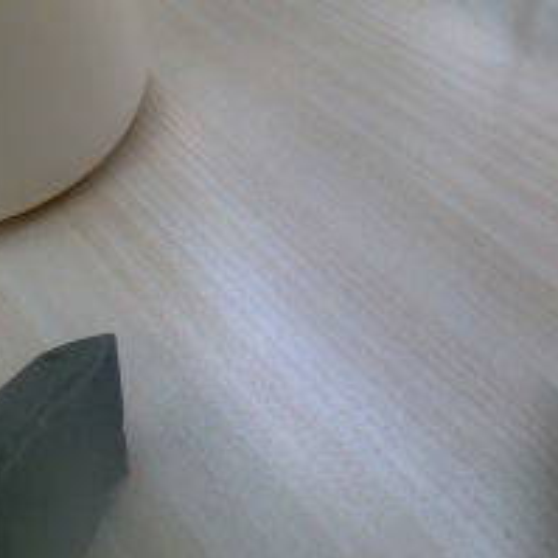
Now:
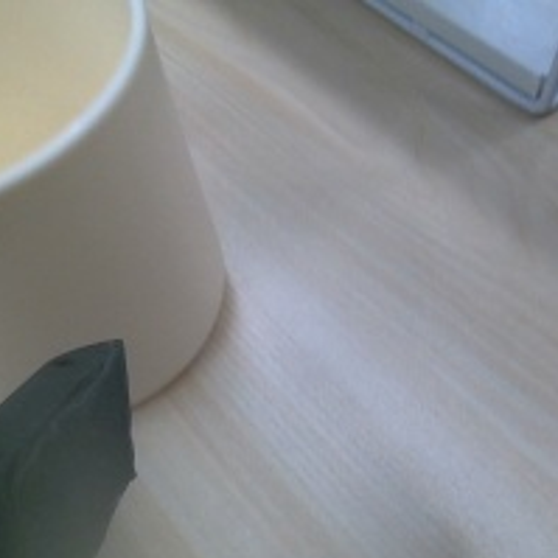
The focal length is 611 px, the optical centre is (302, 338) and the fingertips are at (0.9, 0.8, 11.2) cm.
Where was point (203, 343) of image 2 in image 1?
[112, 149]
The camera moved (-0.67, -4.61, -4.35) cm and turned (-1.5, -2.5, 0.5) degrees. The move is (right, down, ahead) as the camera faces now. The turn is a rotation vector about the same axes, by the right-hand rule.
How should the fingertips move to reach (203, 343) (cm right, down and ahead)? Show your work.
Match in image 1: (112, 149)
Lens distortion: small
With the camera's turn undone = (112, 149) rotated by (1.5, 2.5, -0.5) degrees = (138, 135)
Shift in y = 135 − 343 = -208 px
Pixels from centre = 135 − 338 = -203 px
Depth = (focal length × move down − pixels from centre × move ahead) / shift = (611 × (-4.61) − (-203) × (-4.35)) / (-208) = (-2816.71 − 883.05) / (-208) = -3699.76 / (-208) = 17.8 cm
Right of the camera = (x − centre x) × depth / focal length = (203 − 302) × 17.8 / 611 = -2.9 cm
Down from the camera = (y − centre y) × depth / focal length = (343 − 338) × 17.8 / 611 = 0.1 cm
Offset = (right, down, depth) − fingertips = (-2.9, 0.1, 17.8) − (0.9, 0.8, 11.2) = (-3.8, -0.7, 6.6) cm
Would the fingertips close on that exact spot? no
